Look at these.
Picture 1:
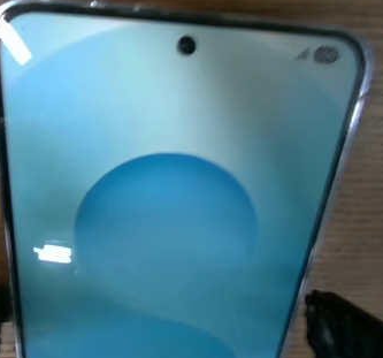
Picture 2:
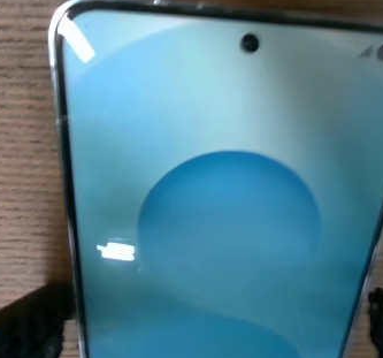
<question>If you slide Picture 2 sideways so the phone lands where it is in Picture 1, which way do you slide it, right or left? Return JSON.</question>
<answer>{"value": "left"}</answer>
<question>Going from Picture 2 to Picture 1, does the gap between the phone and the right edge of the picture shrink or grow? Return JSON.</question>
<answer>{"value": "grow"}</answer>
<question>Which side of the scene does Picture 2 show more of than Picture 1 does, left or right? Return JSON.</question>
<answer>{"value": "left"}</answer>
